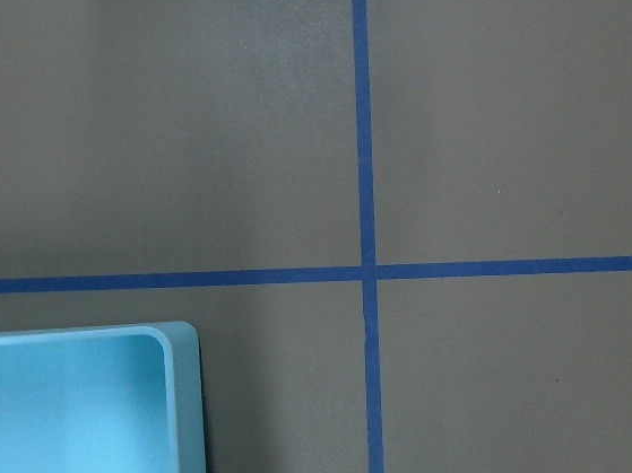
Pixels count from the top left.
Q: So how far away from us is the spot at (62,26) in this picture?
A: 14.7 in
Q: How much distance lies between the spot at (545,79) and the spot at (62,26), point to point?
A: 13.8 in
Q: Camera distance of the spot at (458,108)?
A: 14.8 in
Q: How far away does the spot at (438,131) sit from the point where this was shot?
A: 14.8 in
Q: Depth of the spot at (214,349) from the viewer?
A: 14.5 in
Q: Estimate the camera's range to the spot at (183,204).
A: 14.6 in
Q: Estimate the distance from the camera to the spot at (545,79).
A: 14.9 in
